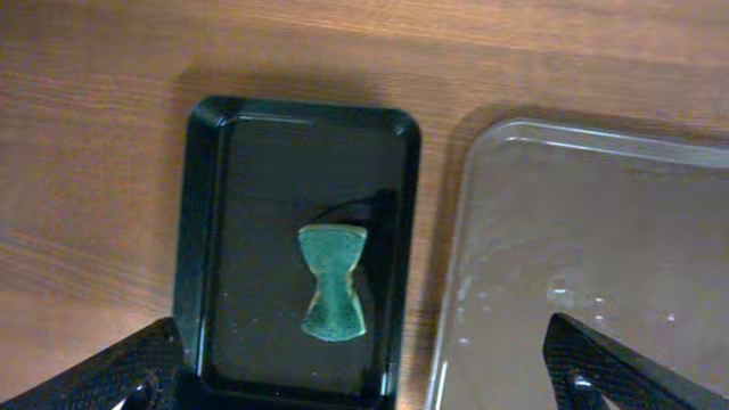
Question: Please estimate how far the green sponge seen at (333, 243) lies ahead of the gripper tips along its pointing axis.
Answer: 18.5 cm

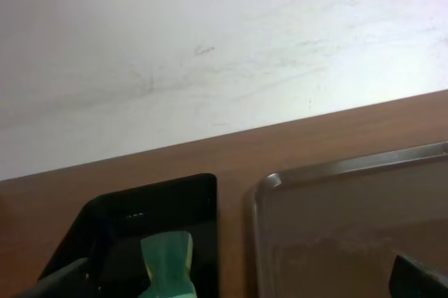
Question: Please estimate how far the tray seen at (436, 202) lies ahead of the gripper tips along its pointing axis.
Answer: 21.8 cm

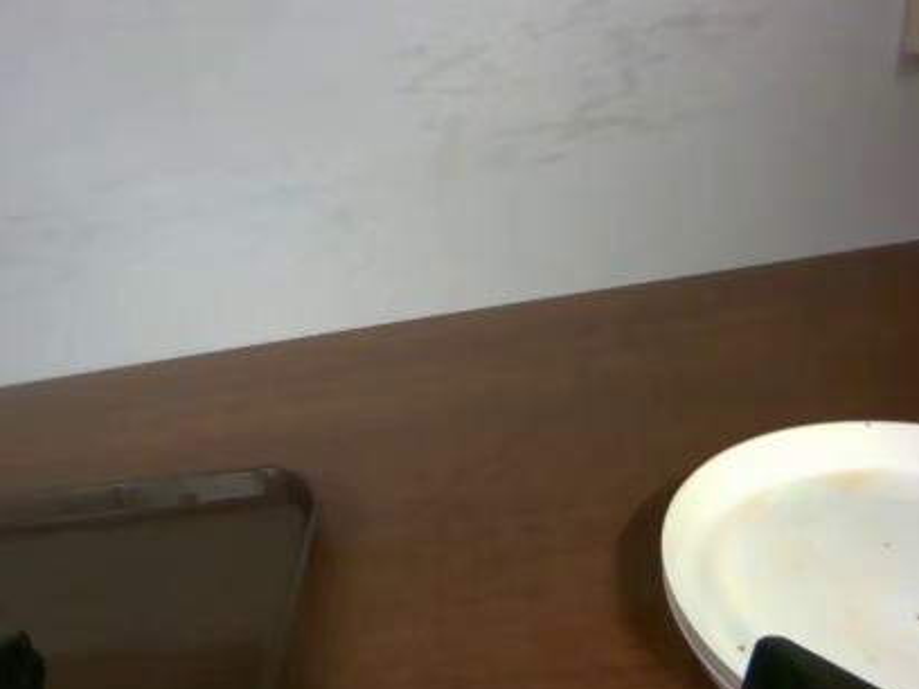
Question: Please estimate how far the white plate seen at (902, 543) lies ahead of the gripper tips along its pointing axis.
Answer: 18.1 cm

